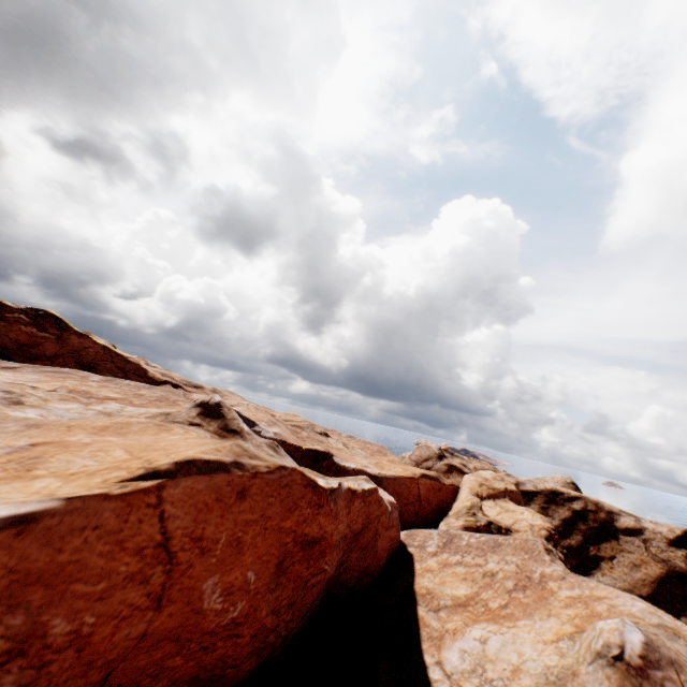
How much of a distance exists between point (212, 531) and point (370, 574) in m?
15.7

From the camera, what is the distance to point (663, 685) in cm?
1094

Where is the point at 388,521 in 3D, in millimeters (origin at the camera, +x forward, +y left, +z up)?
(22094, -2865, -11427)

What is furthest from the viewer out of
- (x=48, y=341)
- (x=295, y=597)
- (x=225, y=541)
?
(x=48, y=341)

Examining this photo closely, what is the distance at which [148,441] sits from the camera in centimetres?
1113

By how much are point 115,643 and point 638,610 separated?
66.5 feet

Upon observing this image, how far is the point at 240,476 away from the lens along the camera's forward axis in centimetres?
1034

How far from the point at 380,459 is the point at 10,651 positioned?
3738cm

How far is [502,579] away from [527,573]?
1.37 meters

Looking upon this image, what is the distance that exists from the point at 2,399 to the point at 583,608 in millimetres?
27819

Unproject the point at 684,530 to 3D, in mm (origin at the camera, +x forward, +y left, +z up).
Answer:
(34719, -34448, -18933)

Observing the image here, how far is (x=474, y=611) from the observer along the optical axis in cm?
1733

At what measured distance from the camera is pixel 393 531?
2256cm

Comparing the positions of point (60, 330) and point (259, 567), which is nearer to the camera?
point (259, 567)

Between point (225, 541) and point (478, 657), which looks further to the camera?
point (478, 657)

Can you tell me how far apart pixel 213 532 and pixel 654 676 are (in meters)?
14.9

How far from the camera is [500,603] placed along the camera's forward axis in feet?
57.1

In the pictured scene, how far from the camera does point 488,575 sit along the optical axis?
19359 mm

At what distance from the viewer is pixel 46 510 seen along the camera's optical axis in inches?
256

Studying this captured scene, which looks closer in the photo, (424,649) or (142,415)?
(424,649)

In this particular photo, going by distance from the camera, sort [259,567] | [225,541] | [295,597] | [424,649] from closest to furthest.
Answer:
[225,541] < [259,567] < [295,597] < [424,649]

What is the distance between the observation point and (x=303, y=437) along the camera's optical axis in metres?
44.1

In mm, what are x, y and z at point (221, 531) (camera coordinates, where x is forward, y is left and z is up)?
(9461, 3356, -5189)
